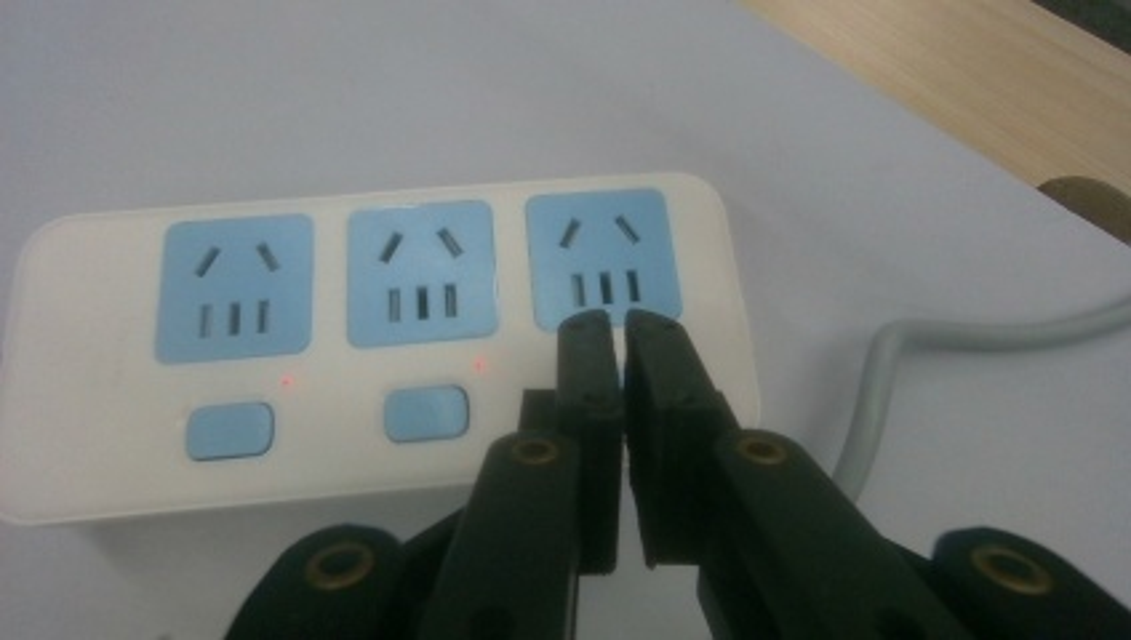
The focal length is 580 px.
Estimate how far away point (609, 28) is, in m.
0.192
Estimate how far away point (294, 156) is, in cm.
17.5
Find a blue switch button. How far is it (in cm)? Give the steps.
Location: (230, 428)
Edges: (189, 434), (274, 427)
Size in the image = sqrt((274 - 189)^2 + (434 - 427)^2) = 85 px
Real size ≈ 1.8 cm
Distance from the camera = focal length * real size / size in the image = 580 * 1.8 / 85 = 12.3 cm
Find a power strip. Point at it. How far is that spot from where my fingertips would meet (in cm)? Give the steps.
Where the fingertips would meet: pixel (610, 353), depth ≈ 11.2 cm
Power strip: pixel (268, 353), depth ≈ 12.8 cm
Ahead = object depth - fingertip depth = 12.8 - 11.2 = 1.6 cm
Right of the fingertips ≈ -7.4 cm
Down from the fingertips ≈ 0.1 cm
Distance = sqrt(ahead^2 + right^2 + down^2) = sqrt(1.6^2 + (-7.4)^2 + 0.1^2) = 7.6 cm
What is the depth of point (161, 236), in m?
0.134
